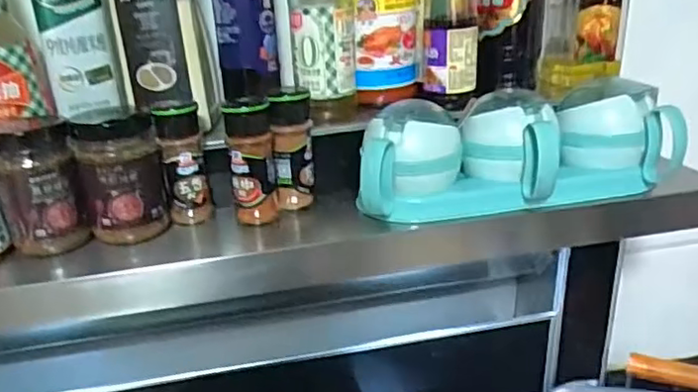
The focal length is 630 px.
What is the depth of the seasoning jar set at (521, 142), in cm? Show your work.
Edges: (360, 167), (688, 132)
Actual size ≈ 28.4 cm
Size in the image = √((688 − 360)² + (167 − 132)²) = 330 px
Distance from the camera = focal length × actual size ÷ size in the image = 630 × 28.4 ÷ 330 = 54.2 cm
